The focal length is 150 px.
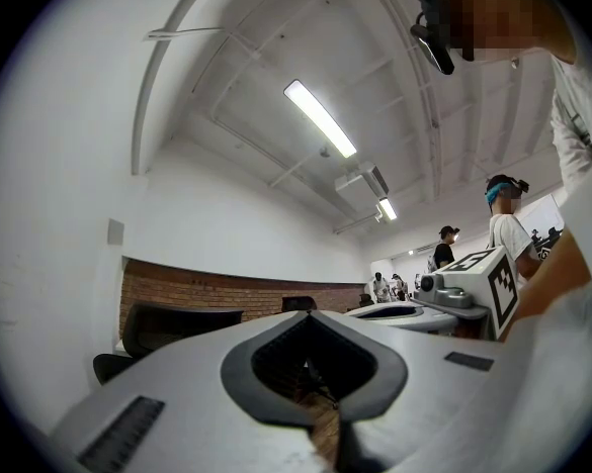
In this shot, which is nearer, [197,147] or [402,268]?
[197,147]

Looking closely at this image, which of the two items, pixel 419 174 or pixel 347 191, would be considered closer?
pixel 347 191

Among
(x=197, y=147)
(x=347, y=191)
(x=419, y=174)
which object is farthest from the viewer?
(x=419, y=174)

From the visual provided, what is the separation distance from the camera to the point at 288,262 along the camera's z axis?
104.45 inches

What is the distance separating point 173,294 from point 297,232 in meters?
2.264

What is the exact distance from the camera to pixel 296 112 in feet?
6.010

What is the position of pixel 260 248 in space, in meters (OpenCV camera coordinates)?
(-0.544, 0.179, 2.317)

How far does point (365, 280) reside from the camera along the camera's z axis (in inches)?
190.62

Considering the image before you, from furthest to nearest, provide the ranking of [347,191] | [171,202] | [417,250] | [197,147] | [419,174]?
[417,250] > [419,174] > [347,191] > [197,147] > [171,202]

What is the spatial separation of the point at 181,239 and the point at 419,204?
5.973m

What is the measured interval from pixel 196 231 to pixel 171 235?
29.9 centimetres

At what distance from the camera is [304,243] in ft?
10.231

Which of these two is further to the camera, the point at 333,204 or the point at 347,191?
the point at 333,204

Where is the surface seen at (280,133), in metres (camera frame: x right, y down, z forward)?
(-0.263, -1.628, 2.145)

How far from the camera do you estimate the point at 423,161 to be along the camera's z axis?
258.1 centimetres

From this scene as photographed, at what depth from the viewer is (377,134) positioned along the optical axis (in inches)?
85.44

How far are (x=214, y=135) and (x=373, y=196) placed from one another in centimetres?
296.9

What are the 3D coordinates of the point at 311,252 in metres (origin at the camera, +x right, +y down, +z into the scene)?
(0.319, 0.334, 3.192)

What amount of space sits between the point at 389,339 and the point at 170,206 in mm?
2125

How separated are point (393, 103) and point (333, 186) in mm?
2040

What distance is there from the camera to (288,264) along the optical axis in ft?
8.662

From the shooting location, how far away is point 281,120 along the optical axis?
6.378ft

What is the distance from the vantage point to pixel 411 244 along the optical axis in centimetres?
399.3
